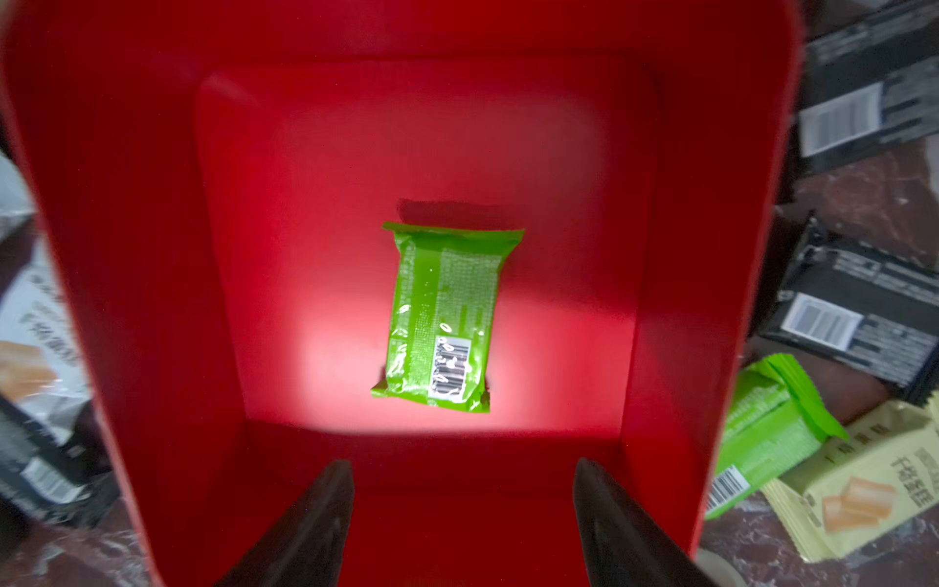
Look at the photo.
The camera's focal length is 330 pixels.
Suppose a gust pushed the green packet at [451, 261] leftward in the camera's view. Would that bring it nearer to the black packet at [852, 288] side to side?
A) yes
B) no

B

Suppose a pointer is wrongly resting on the cream packet at [833, 524] instead of the green packet at [451, 261]. To fix it, should it slide left or right in the picture?
A) right
B) left

B

To blur out the black packet at [852, 288] for privacy, which half of the image should I blur, left or right?
A) left
B) right

B

